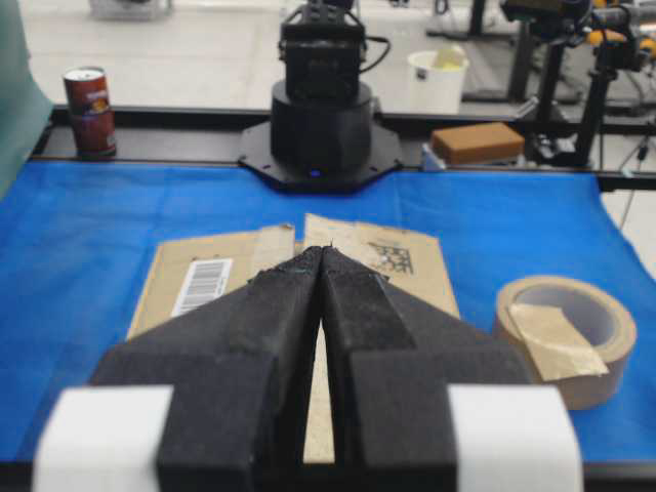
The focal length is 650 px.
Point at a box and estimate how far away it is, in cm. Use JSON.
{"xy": [196, 278], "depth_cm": 43.4}
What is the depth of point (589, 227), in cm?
71.0
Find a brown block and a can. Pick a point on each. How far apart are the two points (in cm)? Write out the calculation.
Brown block: at (477, 141), depth: about 82.4 cm
Can: at (90, 108), depth: about 81.3 cm
Offset in the image plane: about 48.6 cm
Depth offset = 82.4 - 81.3 = 1.1 cm
Distance = sqrt(offset in the image plane^2 + depth offset^2) = sqrt(48.6^2 + 1.1^2) = 48.6 cm
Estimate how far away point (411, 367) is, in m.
0.071
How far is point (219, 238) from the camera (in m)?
0.474
